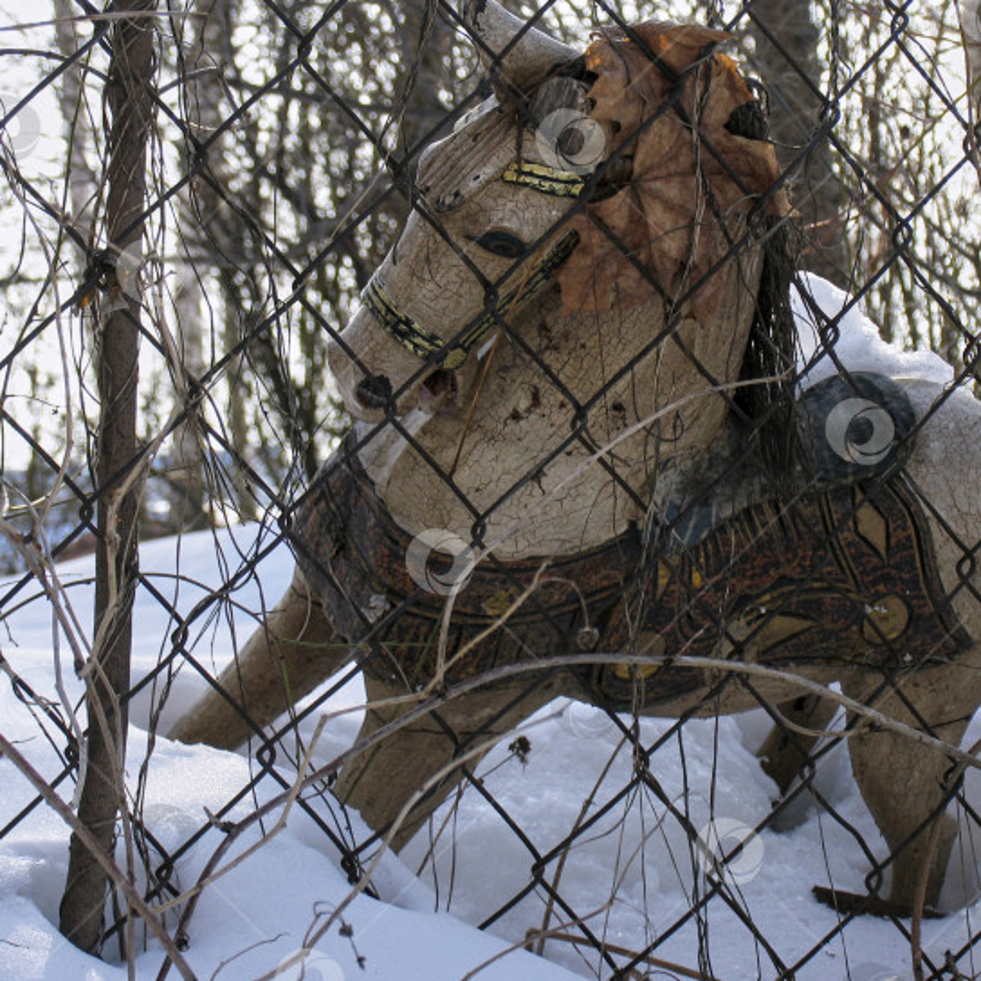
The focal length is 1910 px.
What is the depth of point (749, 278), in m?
1.063
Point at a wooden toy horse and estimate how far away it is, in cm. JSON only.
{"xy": [630, 457], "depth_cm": 109.4}
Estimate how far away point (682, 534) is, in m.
1.094
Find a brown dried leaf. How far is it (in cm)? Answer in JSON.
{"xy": [666, 170], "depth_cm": 100.3}
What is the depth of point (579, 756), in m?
1.517
